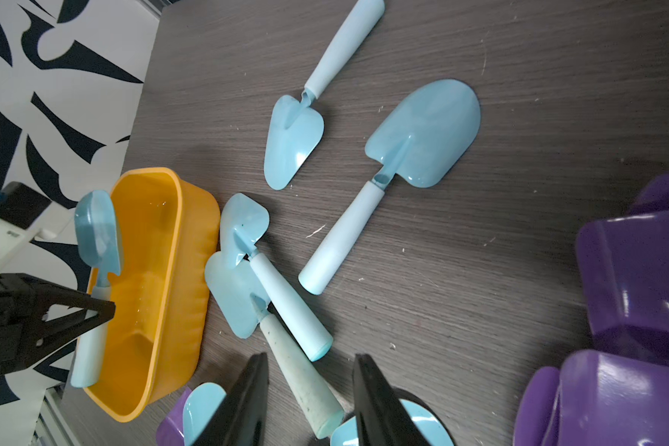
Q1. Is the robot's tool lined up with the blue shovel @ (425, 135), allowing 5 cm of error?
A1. No.

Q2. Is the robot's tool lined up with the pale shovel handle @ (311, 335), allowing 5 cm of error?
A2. No.

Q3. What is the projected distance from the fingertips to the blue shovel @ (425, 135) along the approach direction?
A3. Counting only the direction the gripper points, the blue shovel @ (425, 135) is ahead of the jaw tips by 13.9 cm.

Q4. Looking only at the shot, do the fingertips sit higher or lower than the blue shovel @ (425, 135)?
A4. In the shot, the fingertips appear lower than the blue shovel @ (425, 135).

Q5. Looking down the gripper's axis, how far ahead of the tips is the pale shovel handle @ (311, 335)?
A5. Counting only the direction the gripper points, the pale shovel handle @ (311, 335) is ahead of the jaw tips by 8.7 cm.

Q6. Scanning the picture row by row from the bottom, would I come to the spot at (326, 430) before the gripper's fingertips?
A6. Yes.

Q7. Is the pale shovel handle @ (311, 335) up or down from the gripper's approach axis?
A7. For pointing at the pale shovel handle @ (311, 335), the required vertical shift in gripper coordinates is down.

